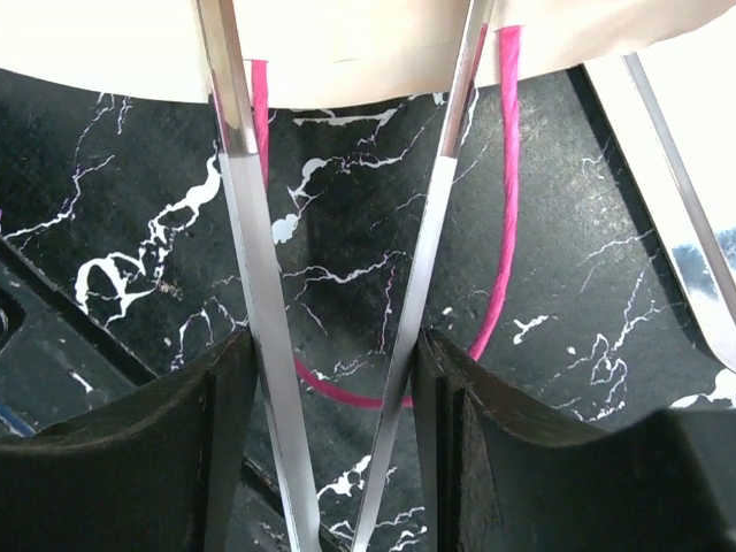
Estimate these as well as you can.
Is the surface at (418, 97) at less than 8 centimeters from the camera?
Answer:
No.
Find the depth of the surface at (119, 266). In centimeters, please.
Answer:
20.4 centimeters.
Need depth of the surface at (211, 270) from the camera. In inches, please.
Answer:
7.9 inches.
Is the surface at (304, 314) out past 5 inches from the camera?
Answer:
Yes.
